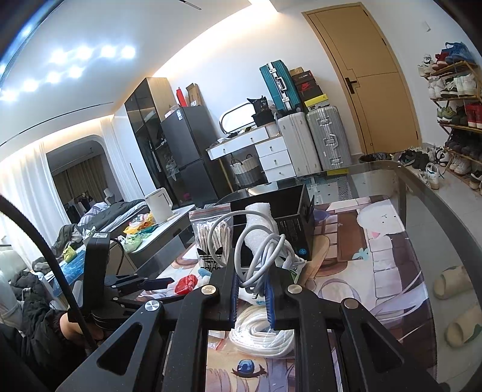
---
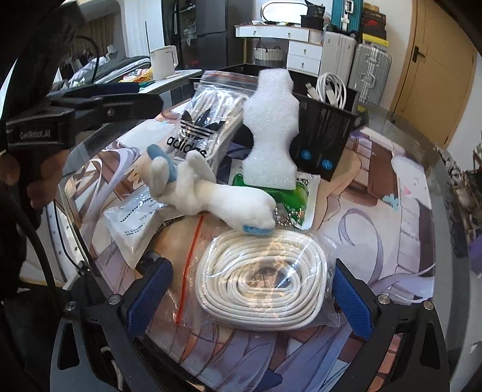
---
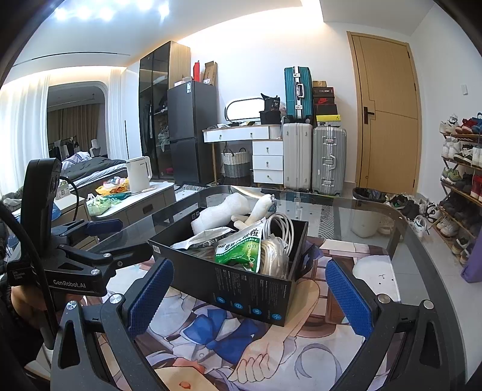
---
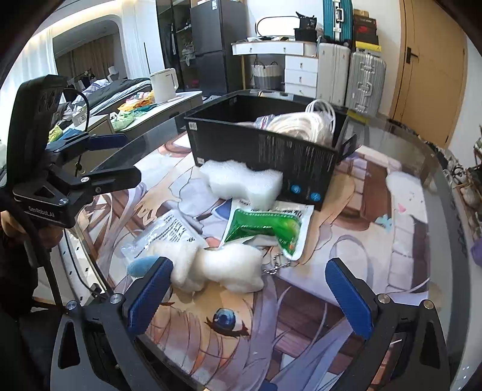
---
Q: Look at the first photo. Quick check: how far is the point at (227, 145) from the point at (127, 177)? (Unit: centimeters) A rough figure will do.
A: 246
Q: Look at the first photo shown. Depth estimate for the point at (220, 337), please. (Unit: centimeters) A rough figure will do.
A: 17
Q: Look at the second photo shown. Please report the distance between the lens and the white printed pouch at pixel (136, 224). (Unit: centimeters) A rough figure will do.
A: 12
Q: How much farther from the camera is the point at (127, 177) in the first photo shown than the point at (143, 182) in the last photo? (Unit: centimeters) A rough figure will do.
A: 291
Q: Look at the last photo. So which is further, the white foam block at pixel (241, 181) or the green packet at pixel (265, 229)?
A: white foam block
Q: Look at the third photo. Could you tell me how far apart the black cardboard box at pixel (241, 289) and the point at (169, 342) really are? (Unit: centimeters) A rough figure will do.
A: 10
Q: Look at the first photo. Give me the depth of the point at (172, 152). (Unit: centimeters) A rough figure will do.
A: 249
